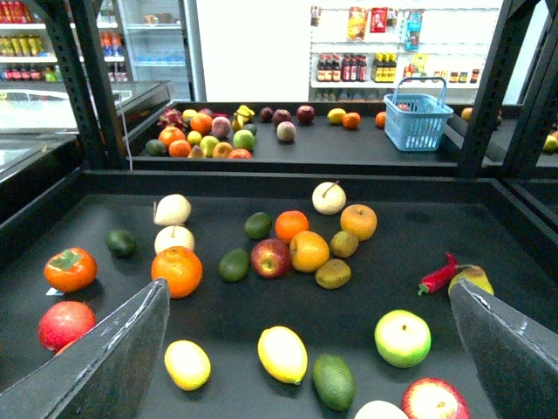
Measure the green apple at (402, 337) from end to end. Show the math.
True size ≈ 8.6 cm
Opposite edges: (389, 364), (414, 314)
Size in the image = √((414 - 389)² + (364 - 314)²) = 56 px
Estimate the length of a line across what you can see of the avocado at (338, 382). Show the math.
True size ≈ 5.8 cm
Opposite edges: (313, 382), (354, 382)
Size in the image = 354 - 313 = 41 px
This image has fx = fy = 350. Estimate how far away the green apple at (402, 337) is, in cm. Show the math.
Depth = focal length × true size / size in the image = 350 × 8.6 / 56 = 53.8 cm
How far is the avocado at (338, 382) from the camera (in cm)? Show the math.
Depth = focal length × true size / size in the image = 350 × 5.8 / 41 = 49.5 cm
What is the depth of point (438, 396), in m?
0.438
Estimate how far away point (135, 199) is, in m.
1.011
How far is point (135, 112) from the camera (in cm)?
146.4
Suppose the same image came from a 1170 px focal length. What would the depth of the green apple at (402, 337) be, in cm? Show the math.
Depth = focal length × true size / size in the image = 1170 × 8.6 / 56 = 179.7 cm
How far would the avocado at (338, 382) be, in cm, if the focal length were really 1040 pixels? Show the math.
Depth = focal length × true size / size in the image = 1040 × 5.8 / 41 = 147.1 cm
